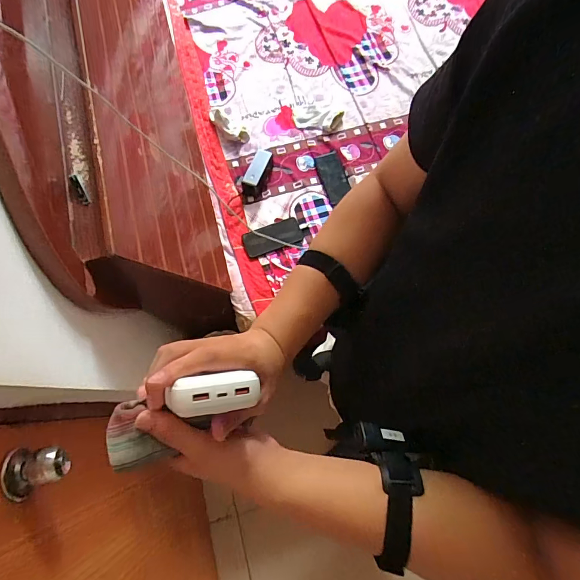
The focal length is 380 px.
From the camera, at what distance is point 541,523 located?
298 mm

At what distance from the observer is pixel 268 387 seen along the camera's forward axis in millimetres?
351

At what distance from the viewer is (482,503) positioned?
1.052 feet

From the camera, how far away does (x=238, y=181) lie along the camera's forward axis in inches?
43.37

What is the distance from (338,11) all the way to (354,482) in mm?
1522

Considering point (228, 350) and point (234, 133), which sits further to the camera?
point (234, 133)

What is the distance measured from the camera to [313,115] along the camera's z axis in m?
1.19

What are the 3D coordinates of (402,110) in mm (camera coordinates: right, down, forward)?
(360, -576, 1206)

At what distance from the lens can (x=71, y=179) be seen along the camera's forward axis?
68.0 cm

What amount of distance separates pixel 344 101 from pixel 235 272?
0.67m

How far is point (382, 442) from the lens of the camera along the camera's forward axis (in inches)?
15.02

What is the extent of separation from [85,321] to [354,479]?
53.7cm

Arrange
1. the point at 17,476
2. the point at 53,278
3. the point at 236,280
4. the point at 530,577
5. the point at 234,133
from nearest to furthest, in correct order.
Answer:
the point at 530,577 < the point at 17,476 < the point at 53,278 < the point at 236,280 < the point at 234,133

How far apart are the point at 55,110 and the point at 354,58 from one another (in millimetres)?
956

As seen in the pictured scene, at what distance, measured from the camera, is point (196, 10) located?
1316 millimetres

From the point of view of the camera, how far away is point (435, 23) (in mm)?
1326

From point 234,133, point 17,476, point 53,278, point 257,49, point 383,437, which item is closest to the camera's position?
point 383,437

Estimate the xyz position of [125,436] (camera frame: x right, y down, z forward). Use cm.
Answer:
(-14.0, 12.4, 31.9)

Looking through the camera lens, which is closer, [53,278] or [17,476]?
[17,476]

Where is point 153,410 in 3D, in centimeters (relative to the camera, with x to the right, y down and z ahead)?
(-11.5, 10.2, 31.7)

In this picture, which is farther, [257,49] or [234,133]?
[257,49]

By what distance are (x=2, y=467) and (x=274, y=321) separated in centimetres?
45.8

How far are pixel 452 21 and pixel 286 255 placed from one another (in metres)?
1.05
